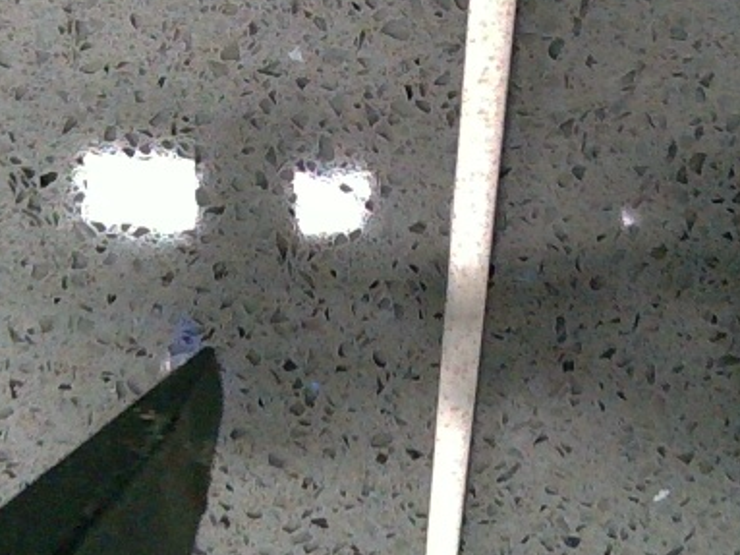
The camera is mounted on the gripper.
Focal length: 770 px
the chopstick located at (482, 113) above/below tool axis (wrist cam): 2.1 centimetres up
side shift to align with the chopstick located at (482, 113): 0.2 centimetres left
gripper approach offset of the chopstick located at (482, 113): 3.4 centimetres
